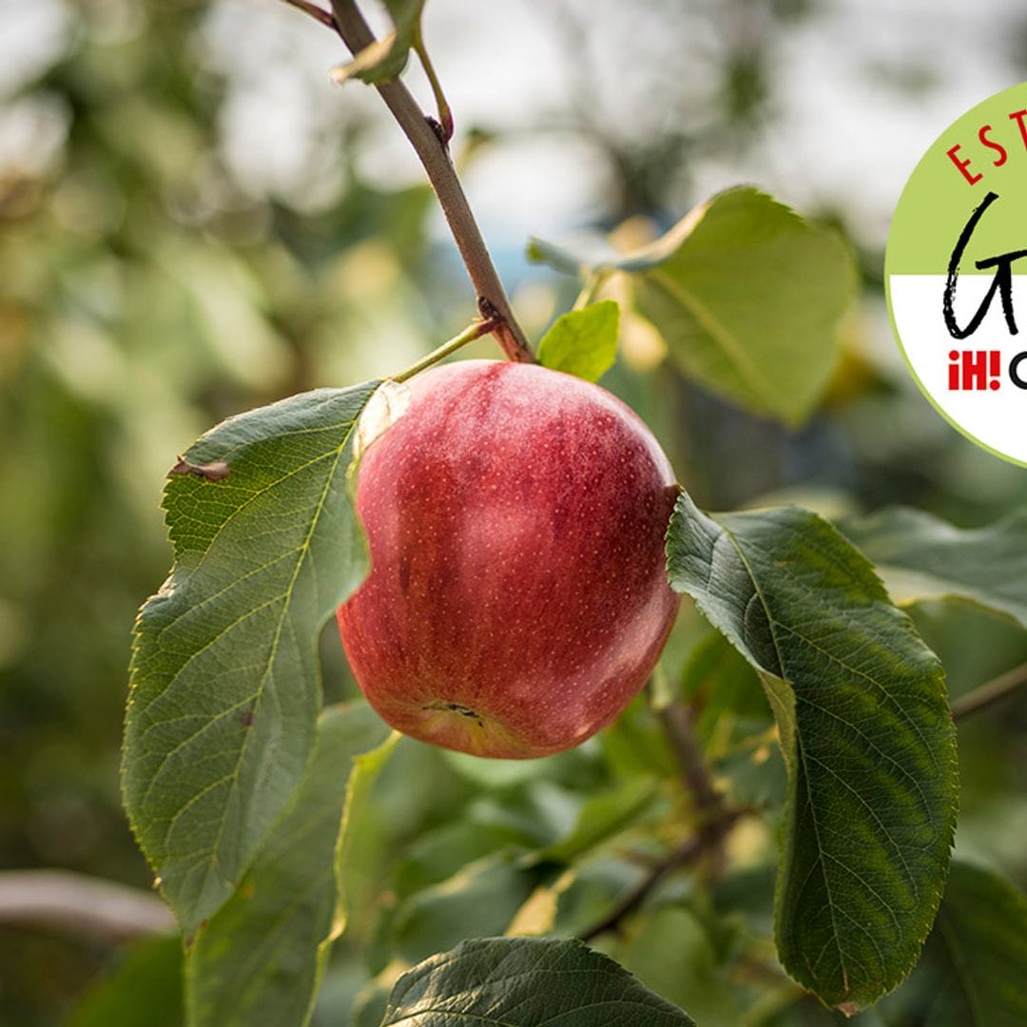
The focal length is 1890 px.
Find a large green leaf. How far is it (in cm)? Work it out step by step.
Pixel: (238, 639)
Edges: (184, 931), (295, 397)
Size in the image = √((295 - 184)² + (931 - 397)²) = 545 px
Actual size ≈ 10.0 cm
Distance = focal length × actual size / size in the image = 1890 × 10.0 / 545 = 34.7 cm
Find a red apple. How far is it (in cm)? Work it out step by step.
Pixel: (511, 561)
Edges: (486, 755), (532, 367)
Size in the image = √((532 - 486)² + (755 - 367)²) = 391 px
Actual size ≈ 7.7 cm
Distance = focal length × actual size / size in the image = 1890 × 7.7 / 391 = 37.2 cm
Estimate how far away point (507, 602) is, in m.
0.367
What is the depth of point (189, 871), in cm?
33.8
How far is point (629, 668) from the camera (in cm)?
38.4
